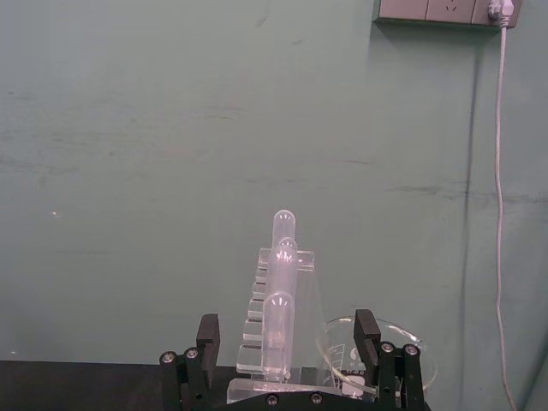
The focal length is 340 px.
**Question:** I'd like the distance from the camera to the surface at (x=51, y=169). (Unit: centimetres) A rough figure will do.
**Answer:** 68 centimetres

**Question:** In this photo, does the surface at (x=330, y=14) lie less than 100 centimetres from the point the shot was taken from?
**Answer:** yes

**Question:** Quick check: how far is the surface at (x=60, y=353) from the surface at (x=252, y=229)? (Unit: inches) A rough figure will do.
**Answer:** 22 inches

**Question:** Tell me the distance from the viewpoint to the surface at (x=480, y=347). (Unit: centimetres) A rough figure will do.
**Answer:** 83 centimetres

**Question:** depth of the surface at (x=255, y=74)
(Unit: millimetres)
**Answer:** 636 millimetres

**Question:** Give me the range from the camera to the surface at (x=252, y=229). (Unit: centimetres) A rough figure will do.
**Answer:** 72 centimetres

